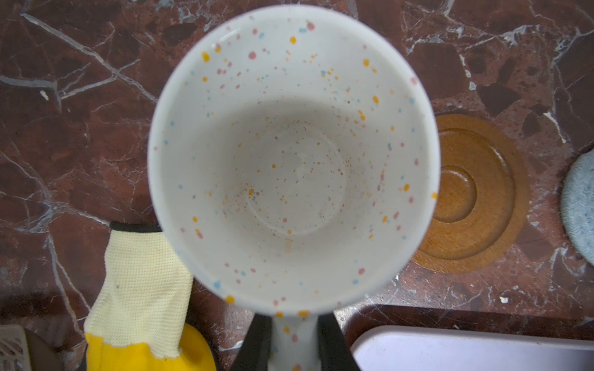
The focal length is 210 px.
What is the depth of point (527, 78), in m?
0.16
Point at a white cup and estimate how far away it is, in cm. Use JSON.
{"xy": [294, 143], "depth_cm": 13.6}
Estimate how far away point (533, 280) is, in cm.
16.5
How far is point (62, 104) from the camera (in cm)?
17.1
